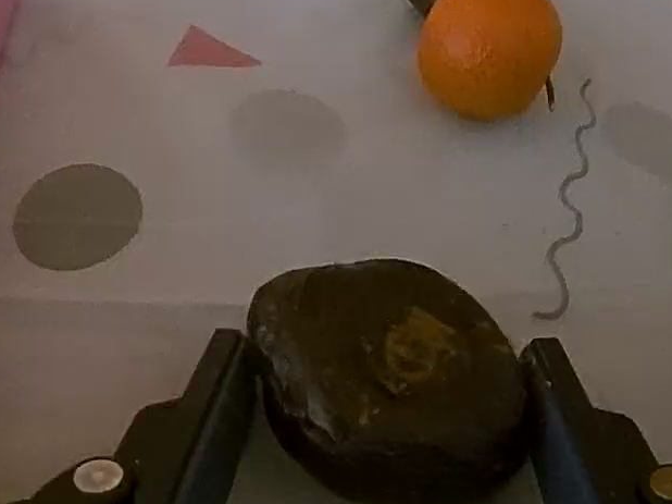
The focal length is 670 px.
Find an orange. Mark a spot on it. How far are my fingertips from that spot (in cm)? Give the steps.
Where the fingertips would meet: at (381, 347), depth ≈ 13.1 cm
Orange: at (488, 41), depth ≈ 15.8 cm
Ahead = object depth - fingertip depth = 15.8 - 13.1 = 2.7 cm
Right of the fingertips ≈ 2.6 cm
Down from the fingertips ≈ -6.6 cm
Total distance = √(ahead² + right² + down²) = √(2.7² + 2.6² + (-6.6)²) = 7.6 cm
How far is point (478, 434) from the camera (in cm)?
9.4
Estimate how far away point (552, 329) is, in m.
0.133
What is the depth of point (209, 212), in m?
0.143
